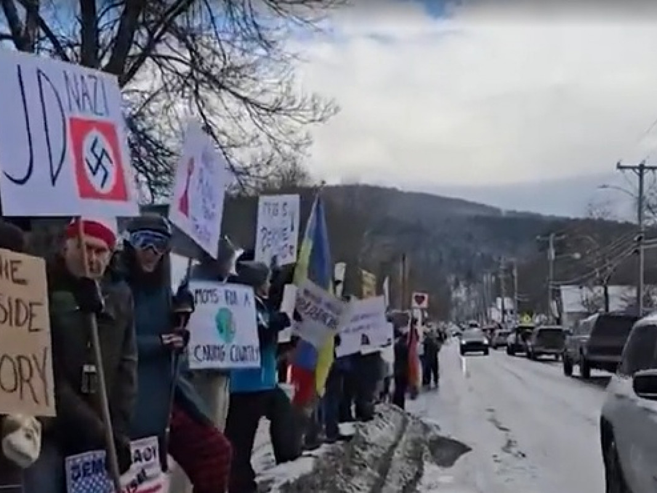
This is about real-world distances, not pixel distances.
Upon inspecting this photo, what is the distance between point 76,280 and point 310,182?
1313 inches

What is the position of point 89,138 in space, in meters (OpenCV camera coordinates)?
(-0.98, -0.44, 5.08)

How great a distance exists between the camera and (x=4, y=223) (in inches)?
172

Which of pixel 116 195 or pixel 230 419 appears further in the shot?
pixel 230 419

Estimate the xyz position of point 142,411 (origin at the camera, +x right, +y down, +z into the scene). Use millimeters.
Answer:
(-886, 784, 5878)

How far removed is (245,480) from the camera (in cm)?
813

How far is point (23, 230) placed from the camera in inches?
190

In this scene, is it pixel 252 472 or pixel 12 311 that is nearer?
pixel 12 311

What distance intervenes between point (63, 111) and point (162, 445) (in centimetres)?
186

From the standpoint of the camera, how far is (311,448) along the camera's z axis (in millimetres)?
12829

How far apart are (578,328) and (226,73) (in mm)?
26248

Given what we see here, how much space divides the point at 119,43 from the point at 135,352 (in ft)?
44.0

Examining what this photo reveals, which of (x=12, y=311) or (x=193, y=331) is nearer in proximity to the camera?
(x=12, y=311)

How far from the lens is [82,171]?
4.92m

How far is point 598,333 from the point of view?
36.7 meters

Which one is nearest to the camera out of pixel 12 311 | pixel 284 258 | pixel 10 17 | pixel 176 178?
pixel 12 311

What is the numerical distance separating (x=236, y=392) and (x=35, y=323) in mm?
4265

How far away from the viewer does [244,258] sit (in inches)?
397

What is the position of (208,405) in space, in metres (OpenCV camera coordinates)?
(-0.70, 0.92, 7.15)

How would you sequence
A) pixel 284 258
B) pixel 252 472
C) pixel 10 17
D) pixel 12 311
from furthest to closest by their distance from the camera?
1. pixel 10 17
2. pixel 284 258
3. pixel 252 472
4. pixel 12 311

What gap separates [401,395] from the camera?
2237 centimetres

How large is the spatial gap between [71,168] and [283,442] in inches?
190

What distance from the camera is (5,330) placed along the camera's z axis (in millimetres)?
3980
